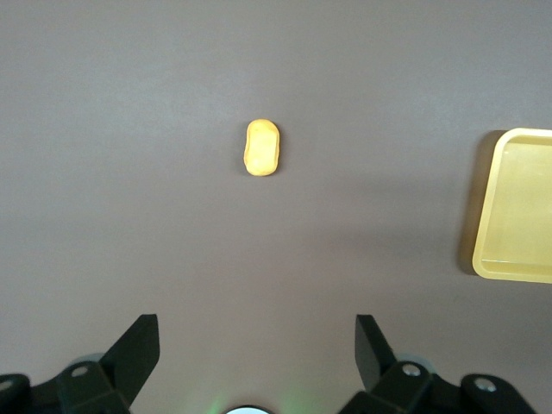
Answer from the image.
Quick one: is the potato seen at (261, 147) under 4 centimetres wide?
No
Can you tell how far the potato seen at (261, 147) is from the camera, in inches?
21.0 inches
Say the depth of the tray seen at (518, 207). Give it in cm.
59.0 centimetres
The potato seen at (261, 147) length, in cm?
9.2 centimetres
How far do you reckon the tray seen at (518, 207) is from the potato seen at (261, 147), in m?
0.468 metres
